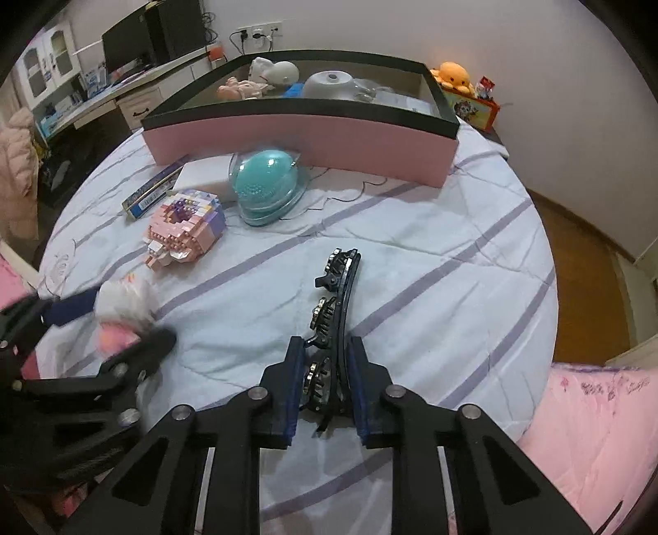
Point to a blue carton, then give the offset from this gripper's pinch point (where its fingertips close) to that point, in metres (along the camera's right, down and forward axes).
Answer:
(150, 191), offset (-0.146, -0.112, 0.037)

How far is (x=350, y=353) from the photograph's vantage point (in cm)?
10.4

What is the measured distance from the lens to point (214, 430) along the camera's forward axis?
0.06 m

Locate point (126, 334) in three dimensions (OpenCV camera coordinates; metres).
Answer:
(-0.108, 0.029, 0.105)

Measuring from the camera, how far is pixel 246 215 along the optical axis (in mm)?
160

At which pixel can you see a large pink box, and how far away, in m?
(300,136), 0.166 m

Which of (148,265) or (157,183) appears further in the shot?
(157,183)

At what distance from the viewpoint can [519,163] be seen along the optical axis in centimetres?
106.7

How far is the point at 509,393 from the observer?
0.339 feet

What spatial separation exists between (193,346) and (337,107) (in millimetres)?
174

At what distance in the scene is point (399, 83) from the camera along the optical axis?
0.876 feet

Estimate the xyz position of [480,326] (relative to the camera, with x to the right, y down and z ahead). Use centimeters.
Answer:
(8.9, 2.5, 12.2)

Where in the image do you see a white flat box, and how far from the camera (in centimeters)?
[204, 175], 16.1 centimeters

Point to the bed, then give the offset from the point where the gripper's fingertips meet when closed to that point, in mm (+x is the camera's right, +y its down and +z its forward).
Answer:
[432,255], offset (65, -53, 16)

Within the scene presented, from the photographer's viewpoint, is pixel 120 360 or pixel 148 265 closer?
pixel 120 360

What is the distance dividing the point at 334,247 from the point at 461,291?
80mm

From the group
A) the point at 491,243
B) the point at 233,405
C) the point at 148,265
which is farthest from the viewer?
the point at 491,243

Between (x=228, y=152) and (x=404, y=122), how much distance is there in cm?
14.5

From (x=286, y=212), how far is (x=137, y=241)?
4.67 inches

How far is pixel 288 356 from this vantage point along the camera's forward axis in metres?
0.10

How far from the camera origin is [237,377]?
4.45 inches

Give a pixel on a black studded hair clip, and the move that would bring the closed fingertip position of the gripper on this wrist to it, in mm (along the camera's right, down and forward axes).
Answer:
(339, 288), offset (7, -33, -2)
